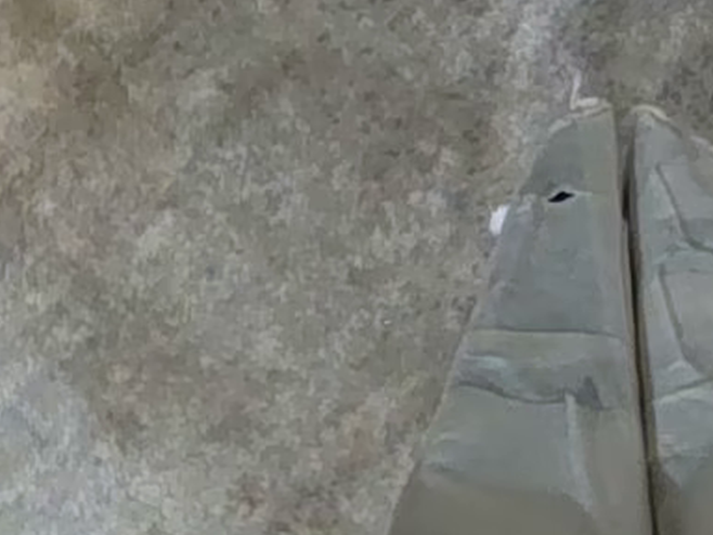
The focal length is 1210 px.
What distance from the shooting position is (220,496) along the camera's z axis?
0.587 metres

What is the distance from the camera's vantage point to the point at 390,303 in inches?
22.53

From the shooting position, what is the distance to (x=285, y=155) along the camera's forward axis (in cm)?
57.4

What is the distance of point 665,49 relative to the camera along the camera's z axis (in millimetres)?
550

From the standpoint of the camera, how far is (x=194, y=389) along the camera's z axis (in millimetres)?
585

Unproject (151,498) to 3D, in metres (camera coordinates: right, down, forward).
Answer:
(-0.094, 0.109, 0.590)

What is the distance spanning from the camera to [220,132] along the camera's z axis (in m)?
0.576

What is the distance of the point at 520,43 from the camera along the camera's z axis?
558 mm

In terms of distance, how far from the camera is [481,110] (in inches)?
22.13

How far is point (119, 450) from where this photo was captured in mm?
591
